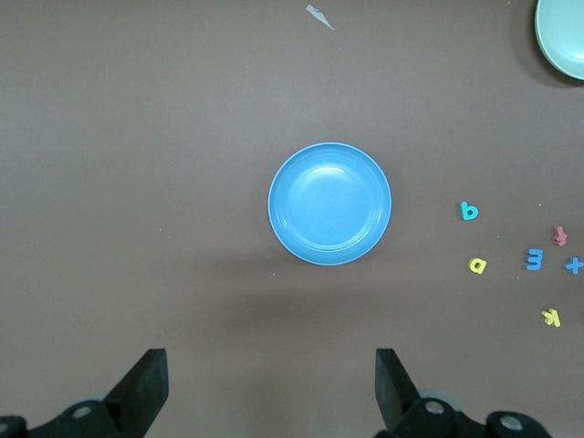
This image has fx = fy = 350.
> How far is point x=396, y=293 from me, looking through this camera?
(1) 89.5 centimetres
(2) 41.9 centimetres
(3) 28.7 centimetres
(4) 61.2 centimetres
(4) 61.2 centimetres
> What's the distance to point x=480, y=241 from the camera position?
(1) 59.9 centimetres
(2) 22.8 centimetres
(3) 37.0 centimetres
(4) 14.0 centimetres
(1) 59.9 centimetres
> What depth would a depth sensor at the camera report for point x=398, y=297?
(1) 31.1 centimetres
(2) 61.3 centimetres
(2) 61.3 centimetres
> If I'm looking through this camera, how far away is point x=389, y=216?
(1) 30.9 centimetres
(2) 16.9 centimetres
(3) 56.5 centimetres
(3) 56.5 centimetres
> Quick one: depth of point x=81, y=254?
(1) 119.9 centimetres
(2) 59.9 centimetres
(2) 59.9 centimetres
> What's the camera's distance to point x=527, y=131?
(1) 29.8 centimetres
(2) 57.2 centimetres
(2) 57.2 centimetres
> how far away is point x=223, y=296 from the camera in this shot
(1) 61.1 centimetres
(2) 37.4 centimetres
(1) 61.1 centimetres
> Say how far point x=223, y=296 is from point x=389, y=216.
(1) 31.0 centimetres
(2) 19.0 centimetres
(1) 31.0 centimetres
